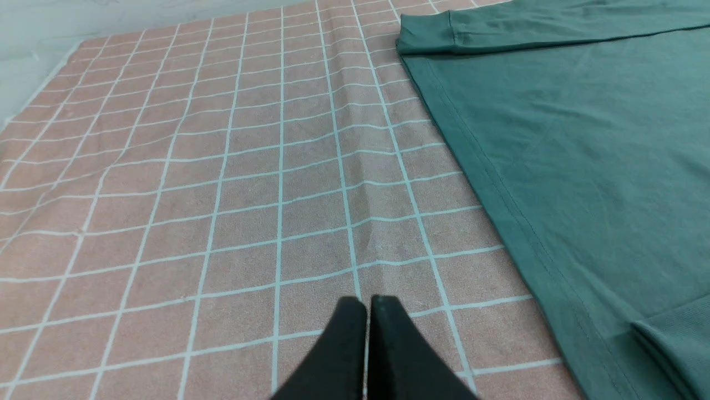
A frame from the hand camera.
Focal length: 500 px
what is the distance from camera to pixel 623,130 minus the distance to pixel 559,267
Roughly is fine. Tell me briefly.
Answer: Approximately 9 centimeters.
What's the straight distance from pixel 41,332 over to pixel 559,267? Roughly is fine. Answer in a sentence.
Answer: It comes to 31 centimeters.
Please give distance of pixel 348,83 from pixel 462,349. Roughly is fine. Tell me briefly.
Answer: 32 centimeters
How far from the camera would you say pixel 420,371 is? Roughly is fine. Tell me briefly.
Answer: 8 centimeters from the camera.
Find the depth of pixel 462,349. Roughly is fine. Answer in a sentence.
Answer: It's roughly 26 centimeters from the lens.
